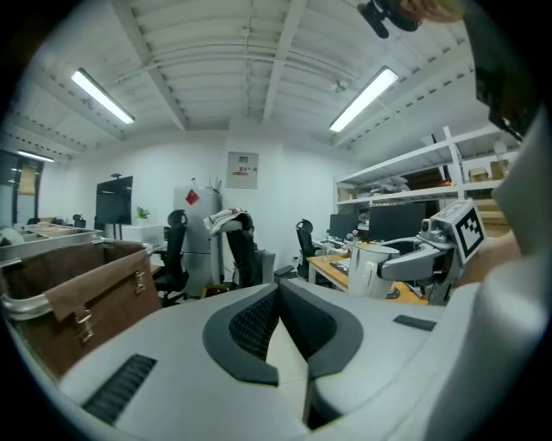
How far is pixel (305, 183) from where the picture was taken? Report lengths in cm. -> About 229.9 centimeters.
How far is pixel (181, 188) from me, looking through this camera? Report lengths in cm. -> Somewhere near 137.1 centimeters.
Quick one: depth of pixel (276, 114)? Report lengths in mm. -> The depth is 1858 millimeters.
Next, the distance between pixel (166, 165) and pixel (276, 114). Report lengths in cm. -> Approximately 208.1 centimeters.
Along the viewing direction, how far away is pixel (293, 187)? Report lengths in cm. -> Pixel (293, 187) sits about 223.8 centimeters away.
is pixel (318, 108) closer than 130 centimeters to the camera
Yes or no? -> No.
